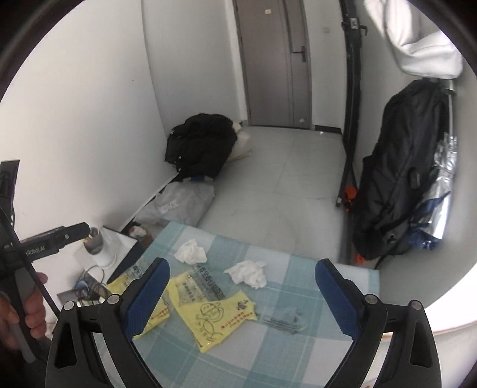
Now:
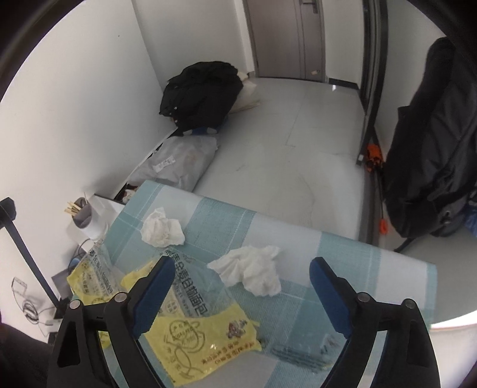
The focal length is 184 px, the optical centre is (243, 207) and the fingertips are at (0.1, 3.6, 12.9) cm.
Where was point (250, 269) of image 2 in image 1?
[249, 272]
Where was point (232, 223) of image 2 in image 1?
[237, 249]
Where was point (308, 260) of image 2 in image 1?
[282, 269]
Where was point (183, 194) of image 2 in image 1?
[202, 232]
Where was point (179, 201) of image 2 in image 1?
[200, 236]
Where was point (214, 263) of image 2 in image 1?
[228, 270]
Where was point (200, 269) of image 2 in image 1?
[218, 275]
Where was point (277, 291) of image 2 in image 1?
[264, 284]
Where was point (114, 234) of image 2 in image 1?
[150, 256]
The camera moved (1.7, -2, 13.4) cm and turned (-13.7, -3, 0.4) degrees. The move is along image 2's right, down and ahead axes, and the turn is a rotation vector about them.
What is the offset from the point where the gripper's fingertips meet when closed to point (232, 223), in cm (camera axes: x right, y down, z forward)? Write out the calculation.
Match in image 1: (237, 249)
Lens distortion: too large to triangulate
Depth: about 20.0 cm
Right of the camera = (x - centre x) * depth / focal length = (232 - 243) * 20.0 / 184 = -1.2 cm
Down from the camera = (y - centre y) * depth / focal length = (223 - 207) * 20.0 / 184 = 1.7 cm
From the fingertips = (right, down, depth) - fingertips = (-1.2, 1.7, 20.0) - (0.1, 3.6, 12.9) = (-1.3, -1.9, 7.1) cm
Would the fingertips close on that exact spot? no
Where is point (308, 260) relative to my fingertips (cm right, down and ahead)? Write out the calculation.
Match in image 1: (282, 269)
Lens distortion: small
Corrected for the turn = (282, 269) rotated by (13.7, 3, -0.4) degrees = (290, 223)
Shift in y = 223 - 260 = -37 px
Pixels from centre = 223 - 207 = 16 px
Depth = (focal length * move down - pixels from centre * move ahead) / shift = (184 * (-2) - 16 * 13.4) / (-37) = (-368 - 214.4) / (-37) = -582.4 / (-37) = 15.7 cm
Right of the camera: about 5.9 cm
Down from the camera: about 4.8 cm
From the fingertips = (right, down, depth) - fingertips = (5.9, 4.8, 15.7) - (0.1, 3.6, 12.9) = (5.8, 1.2, 2.8) cm
Would the fingertips close on that exact spot? no
